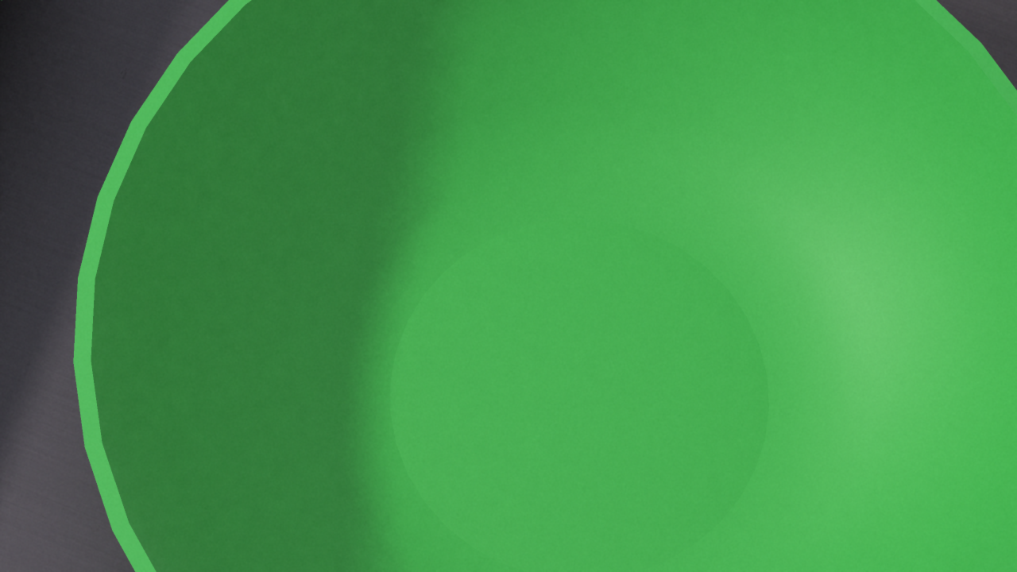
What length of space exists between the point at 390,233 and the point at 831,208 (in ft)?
0.284

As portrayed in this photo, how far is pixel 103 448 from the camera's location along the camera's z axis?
0.388 m

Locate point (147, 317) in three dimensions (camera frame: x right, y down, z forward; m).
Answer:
(-0.065, 0.006, 0.414)

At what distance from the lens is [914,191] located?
0.434m

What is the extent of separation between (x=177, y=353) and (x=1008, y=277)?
15.3 centimetres

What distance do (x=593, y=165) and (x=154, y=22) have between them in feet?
0.318

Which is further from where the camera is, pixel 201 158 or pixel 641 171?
pixel 641 171

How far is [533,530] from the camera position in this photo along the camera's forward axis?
0.430m

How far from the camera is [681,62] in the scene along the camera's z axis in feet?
1.475

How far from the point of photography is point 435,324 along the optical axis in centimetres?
44.5

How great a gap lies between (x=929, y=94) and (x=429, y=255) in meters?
0.101

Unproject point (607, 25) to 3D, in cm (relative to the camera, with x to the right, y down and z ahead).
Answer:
(1.9, -5.1, 44.9)

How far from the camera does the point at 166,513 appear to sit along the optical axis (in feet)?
1.308

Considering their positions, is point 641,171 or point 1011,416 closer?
point 1011,416

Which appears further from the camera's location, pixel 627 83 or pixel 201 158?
pixel 627 83

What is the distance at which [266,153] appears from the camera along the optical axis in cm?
43.6

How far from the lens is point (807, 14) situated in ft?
1.432

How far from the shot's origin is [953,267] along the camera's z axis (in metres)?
0.429

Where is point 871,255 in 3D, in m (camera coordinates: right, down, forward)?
(0.070, -0.006, 0.440)

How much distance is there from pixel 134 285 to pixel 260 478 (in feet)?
0.141

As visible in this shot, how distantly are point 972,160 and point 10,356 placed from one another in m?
0.189
